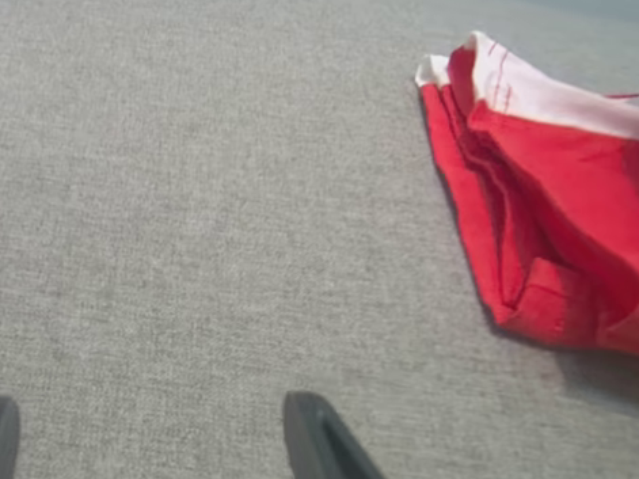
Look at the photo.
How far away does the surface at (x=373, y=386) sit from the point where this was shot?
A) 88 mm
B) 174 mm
B
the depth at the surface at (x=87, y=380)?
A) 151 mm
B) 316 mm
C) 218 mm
A
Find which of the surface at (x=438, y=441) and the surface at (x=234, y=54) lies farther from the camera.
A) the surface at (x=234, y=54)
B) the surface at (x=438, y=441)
A
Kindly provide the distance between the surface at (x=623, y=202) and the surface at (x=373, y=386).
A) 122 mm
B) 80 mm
A
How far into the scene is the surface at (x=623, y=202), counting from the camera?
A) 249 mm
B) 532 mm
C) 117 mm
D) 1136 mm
A
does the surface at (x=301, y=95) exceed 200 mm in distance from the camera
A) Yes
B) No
A
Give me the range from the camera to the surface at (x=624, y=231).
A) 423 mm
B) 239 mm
B
